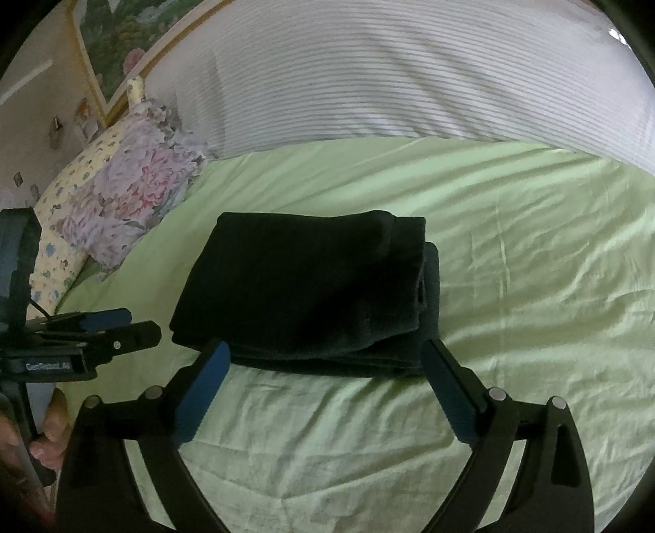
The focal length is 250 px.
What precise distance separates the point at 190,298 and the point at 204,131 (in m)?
0.464

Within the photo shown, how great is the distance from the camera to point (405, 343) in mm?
163

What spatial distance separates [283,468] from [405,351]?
0.135 meters

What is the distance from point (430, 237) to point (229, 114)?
0.451 meters

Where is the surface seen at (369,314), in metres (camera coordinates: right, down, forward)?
(0.027, 0.028, 0.162)

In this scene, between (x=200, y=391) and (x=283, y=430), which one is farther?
(x=283, y=430)

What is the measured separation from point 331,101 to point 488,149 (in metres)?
0.269

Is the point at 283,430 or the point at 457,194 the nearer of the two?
the point at 283,430

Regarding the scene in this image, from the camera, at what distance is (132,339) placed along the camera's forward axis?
98 millimetres

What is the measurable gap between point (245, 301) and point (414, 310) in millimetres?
132

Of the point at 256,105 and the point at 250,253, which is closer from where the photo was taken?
the point at 250,253

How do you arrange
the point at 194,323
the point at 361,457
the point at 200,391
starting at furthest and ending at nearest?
1. the point at 194,323
2. the point at 361,457
3. the point at 200,391

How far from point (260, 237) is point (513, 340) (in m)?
0.244

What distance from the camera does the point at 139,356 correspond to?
0.244 metres

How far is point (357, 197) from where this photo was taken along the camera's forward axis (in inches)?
12.79

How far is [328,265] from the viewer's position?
196 millimetres

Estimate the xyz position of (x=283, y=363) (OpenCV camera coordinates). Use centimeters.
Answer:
(-3.7, 7.5, 19.6)

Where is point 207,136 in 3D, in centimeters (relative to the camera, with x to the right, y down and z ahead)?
(-28.4, -31.6, 48.1)

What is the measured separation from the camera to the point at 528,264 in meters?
0.195

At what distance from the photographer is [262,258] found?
0.220 m

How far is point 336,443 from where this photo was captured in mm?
160

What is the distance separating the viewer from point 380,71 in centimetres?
30.0

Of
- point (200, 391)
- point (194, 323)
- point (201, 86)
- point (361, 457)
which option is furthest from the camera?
point (201, 86)
